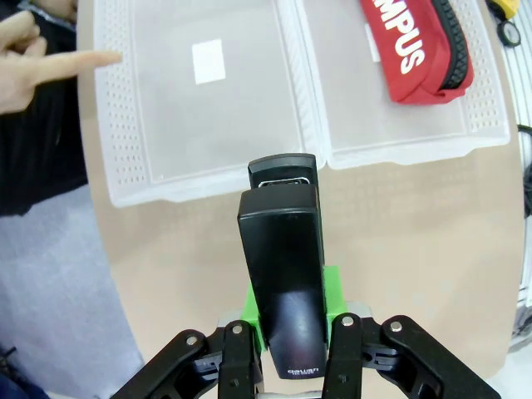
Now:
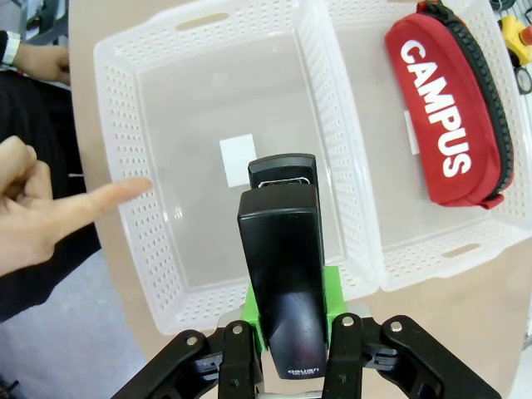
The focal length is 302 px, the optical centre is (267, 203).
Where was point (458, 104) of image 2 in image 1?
[409, 7]
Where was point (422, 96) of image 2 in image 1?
[378, 7]
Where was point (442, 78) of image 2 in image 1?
out of view
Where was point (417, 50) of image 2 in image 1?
out of view
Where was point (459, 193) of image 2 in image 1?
[414, 84]
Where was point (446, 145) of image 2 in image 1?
[403, 46]
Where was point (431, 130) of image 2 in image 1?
[388, 35]
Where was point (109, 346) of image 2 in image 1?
[105, 310]
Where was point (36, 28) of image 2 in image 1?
out of view
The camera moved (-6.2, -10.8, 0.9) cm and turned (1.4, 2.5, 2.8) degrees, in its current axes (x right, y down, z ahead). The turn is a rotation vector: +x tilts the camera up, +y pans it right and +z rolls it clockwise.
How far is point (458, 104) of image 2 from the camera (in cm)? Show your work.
Match in image 1: (409, 7)
Lens distortion: too large to triangulate
Depth ~ 24.4 cm
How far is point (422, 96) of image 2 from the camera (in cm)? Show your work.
Match in image 1: (378, 7)
Lens distortion: too large to triangulate
Depth ~ 27.8 cm
